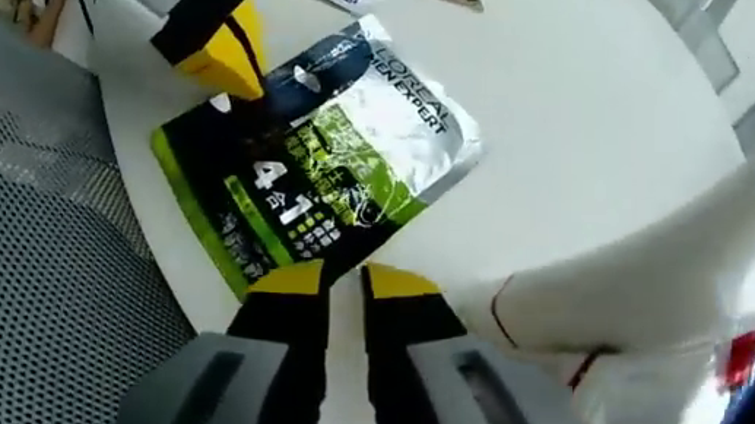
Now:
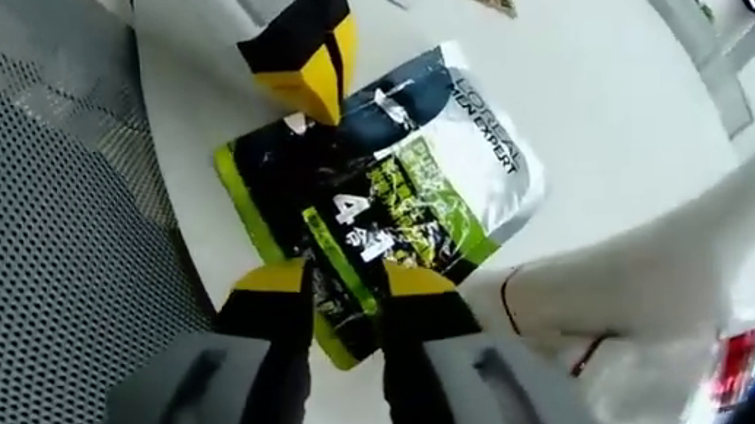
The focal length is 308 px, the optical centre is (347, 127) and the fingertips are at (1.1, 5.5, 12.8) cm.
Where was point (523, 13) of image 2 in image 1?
[488, 6]
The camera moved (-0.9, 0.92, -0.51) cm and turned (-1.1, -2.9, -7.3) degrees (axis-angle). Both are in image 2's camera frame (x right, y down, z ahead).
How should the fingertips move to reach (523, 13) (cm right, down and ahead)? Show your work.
In image 1: (488, 6)
Lens distortion: too large to triangulate
Depth ≈ 24.7 cm
Right of the camera ≈ 17.0 cm
Down from the camera ≈ -10.9 cm
From the fingertips = (right, down, depth) − fingertips = (17.0, -10.9, 24.7) − (1.1, 5.5, 12.8) = (15.9, -16.4, 11.9) cm
If I closed now, would that point be between the fingertips? no
